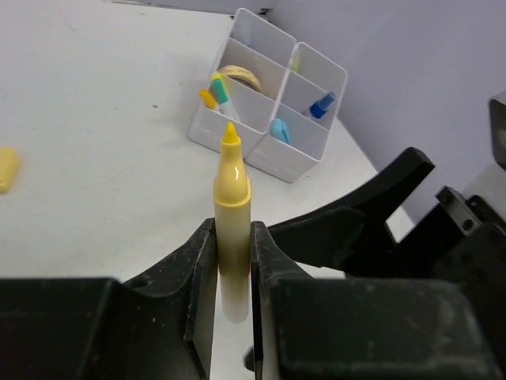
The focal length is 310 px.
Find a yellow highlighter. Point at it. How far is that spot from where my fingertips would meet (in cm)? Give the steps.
Where the fingertips would meet: at (235, 228), depth ~ 14.9 cm
Yellow highlighter: at (232, 189), depth ~ 10.9 cm
Ahead = object depth - fingertip depth = 10.9 - 14.9 = -4.0 cm
Right of the fingertips ~ 0.0 cm
Down from the fingertips ~ -1.8 cm
Total distance = sqrt(ahead**2 + right**2 + down**2) = sqrt((-4.0)**2 + 0.0**2 + (-1.8)**2) = 4.4 cm
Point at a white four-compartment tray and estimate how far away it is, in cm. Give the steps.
Position in the image: (257, 47)
Edge pixels: (223, 77), (332, 124)
Span in the image = sqrt((332 - 223)**2 + (124 - 77)**2) = 119 px
Actual span ~ 17.7 cm
Depth = focal length * actual span / span in the image = 310 * 17.7 / 119 = 46.1 cm
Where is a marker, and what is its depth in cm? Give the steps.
Position in the image: (227, 107)
Edge pixels: (213, 74), (231, 118)
Span in the image = sqrt((231 - 213)**2 + (118 - 74)**2) = 48 px
Actual span ~ 6.1 cm
Depth = focal length * actual span / span in the image = 310 * 6.1 / 48 = 39.4 cm
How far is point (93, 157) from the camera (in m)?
0.368
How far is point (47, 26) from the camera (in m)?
0.425
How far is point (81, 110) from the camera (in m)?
0.388
